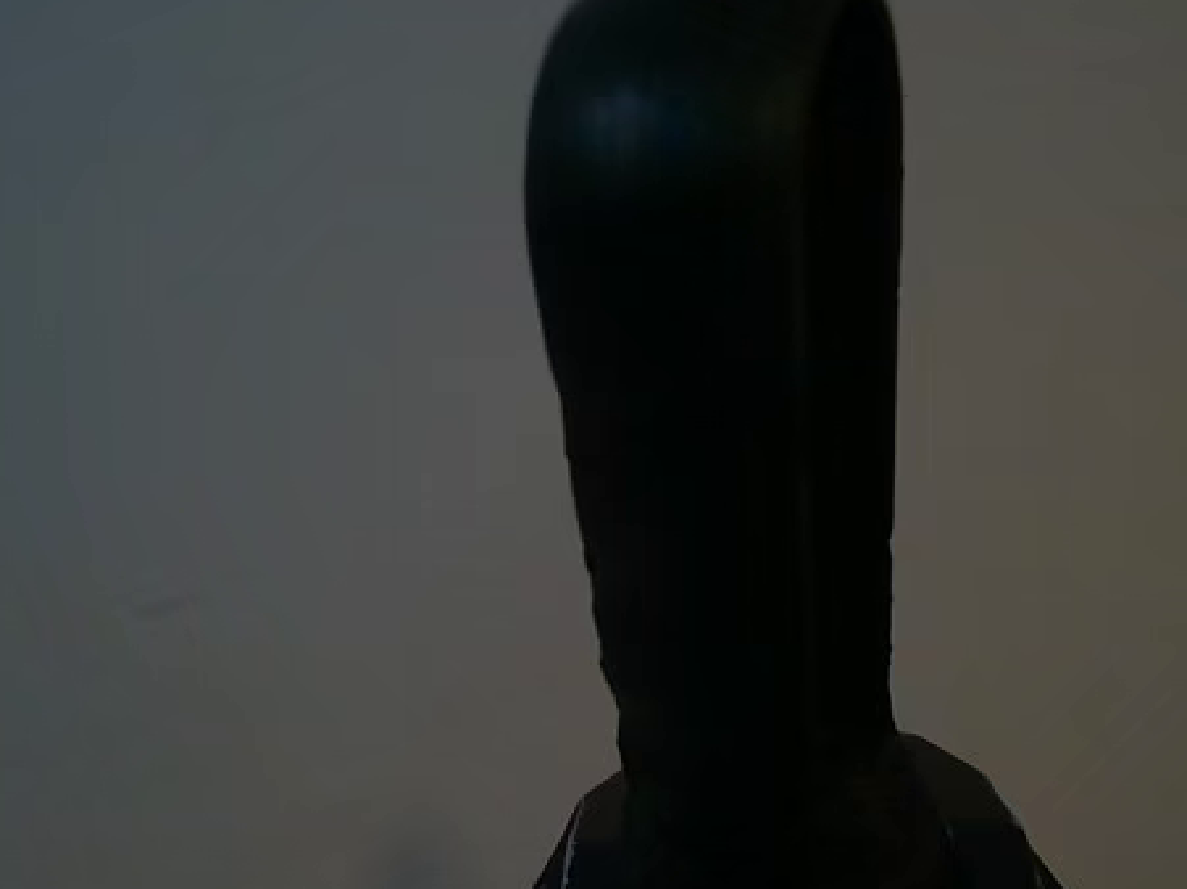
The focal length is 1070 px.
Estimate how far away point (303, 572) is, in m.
0.284
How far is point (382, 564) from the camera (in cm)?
28.7
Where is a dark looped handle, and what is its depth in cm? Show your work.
Pixel: (717, 661)
Opposite edges: (559, 389), (893, 389)
Size in the image = 893 - 559 = 334 px
Actual size ≈ 1.9 cm
Depth = focal length · actual size / size in the image = 1070 · 1.9 / 334 = 6.1 cm
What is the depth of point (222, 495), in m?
0.269
